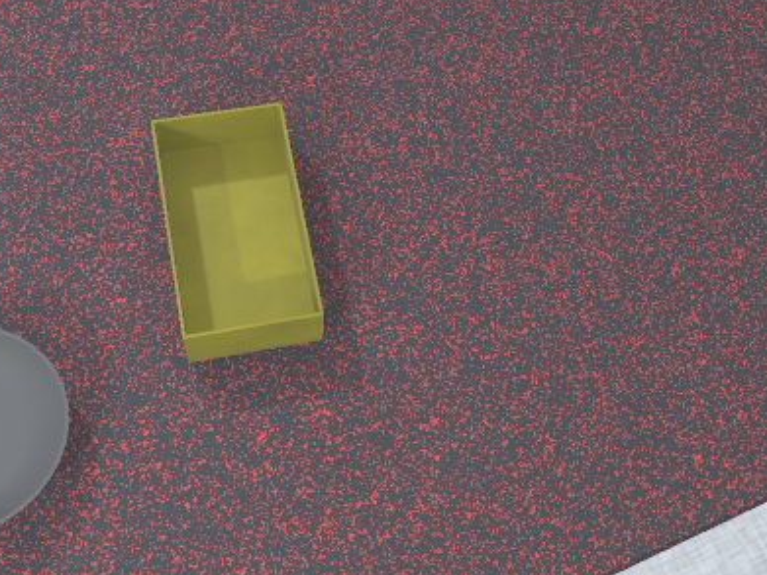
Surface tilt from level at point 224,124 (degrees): 90
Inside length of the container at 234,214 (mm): 188
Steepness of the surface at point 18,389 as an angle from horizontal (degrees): 30
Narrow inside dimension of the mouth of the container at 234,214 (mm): 102
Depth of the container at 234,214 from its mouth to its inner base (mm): 49
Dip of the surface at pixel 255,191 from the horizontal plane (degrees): 0
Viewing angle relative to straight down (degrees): 24
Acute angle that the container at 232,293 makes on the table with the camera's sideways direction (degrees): 78
